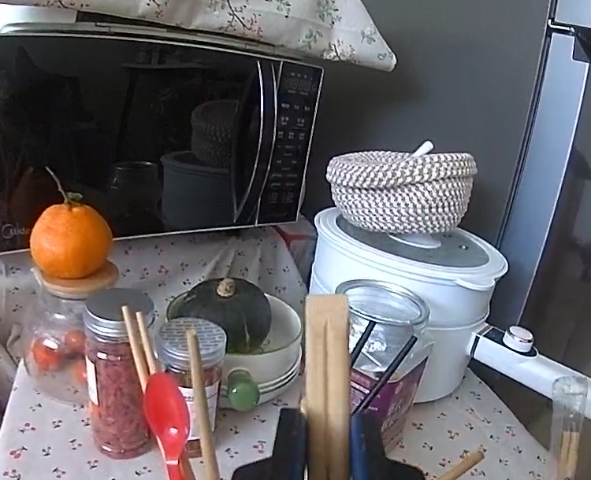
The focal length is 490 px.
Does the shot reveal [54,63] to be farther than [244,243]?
No

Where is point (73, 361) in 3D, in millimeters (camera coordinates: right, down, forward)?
(-223, 114, 436)

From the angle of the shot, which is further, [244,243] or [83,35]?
[244,243]

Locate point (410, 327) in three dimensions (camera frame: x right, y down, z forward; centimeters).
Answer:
(9.7, 7.3, 39.8)

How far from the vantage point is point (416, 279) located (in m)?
0.468

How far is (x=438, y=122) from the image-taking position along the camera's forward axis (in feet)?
2.427

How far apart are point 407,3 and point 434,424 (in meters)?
0.679

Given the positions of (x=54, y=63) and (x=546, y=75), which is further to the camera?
(x=546, y=75)

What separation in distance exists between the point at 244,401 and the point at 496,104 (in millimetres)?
547

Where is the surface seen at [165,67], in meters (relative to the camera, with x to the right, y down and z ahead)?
(-0.153, -0.205, 0.529)

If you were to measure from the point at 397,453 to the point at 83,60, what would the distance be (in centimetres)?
53.4

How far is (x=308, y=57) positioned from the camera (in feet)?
2.189

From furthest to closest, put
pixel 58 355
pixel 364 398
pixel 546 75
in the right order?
pixel 546 75
pixel 58 355
pixel 364 398

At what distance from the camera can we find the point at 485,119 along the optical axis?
676 mm

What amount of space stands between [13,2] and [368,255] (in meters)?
0.435

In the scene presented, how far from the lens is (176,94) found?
55.3 cm

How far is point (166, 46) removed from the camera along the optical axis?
1.706ft

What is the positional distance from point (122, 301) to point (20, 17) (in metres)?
0.324

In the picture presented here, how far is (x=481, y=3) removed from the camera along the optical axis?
0.656 metres

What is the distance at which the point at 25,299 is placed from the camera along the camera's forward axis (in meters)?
0.528

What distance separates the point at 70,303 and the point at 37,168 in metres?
0.162

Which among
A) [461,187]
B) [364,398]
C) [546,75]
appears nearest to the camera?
[364,398]

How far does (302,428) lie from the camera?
0.111m
